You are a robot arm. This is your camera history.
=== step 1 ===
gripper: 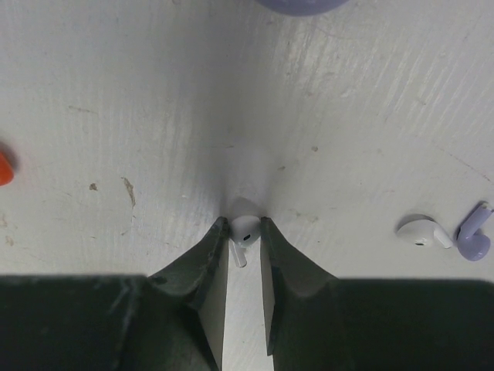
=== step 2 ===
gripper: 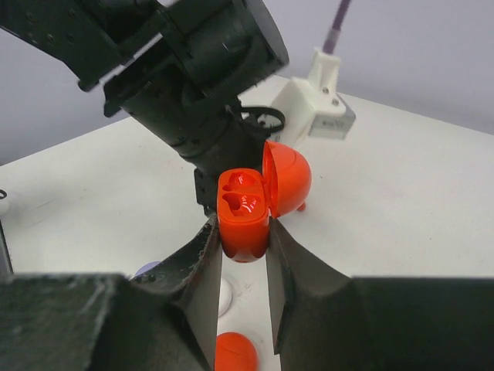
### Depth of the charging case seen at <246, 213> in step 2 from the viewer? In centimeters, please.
11.9cm

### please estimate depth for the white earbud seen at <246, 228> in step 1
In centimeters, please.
14.8cm

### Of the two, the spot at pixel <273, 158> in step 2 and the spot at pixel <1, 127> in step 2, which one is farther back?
The spot at pixel <1, 127> in step 2

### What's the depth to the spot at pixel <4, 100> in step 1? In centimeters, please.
11.3cm

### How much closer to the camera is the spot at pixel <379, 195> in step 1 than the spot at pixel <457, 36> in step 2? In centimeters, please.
35.8cm

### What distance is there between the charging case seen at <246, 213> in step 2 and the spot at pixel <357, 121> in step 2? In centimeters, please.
53.3cm

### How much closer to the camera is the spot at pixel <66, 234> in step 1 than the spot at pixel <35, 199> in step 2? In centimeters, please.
34.2cm

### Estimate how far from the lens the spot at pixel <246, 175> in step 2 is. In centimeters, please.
13.9cm

